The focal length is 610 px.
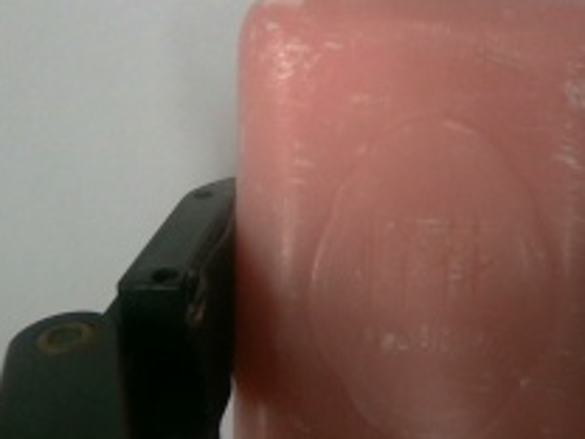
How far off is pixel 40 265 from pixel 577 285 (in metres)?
0.098

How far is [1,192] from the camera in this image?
122 millimetres

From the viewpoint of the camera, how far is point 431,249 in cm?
6.6

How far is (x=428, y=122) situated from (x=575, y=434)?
1.57 inches

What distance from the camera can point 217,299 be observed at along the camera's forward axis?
0.074m

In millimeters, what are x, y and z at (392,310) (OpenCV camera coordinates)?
(11, 10, 67)

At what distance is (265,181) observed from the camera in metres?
0.070

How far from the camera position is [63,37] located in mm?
117

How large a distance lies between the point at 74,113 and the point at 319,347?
74mm

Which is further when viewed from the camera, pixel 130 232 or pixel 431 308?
pixel 130 232

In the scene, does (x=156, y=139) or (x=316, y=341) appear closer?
(x=316, y=341)

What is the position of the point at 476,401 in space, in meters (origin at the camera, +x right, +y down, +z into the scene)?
(0.021, 0.020, 0.067)

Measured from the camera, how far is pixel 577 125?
2.56 inches

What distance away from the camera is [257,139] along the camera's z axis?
7.0 cm

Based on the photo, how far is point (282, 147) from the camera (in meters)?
0.068

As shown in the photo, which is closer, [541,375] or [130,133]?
[541,375]

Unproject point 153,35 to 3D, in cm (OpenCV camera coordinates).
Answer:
(-2.5, -3.4, 11.4)

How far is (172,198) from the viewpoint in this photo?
4.61 inches

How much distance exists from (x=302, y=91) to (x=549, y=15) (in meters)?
0.029

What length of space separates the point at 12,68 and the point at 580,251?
105 mm

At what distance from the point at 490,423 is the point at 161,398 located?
37mm
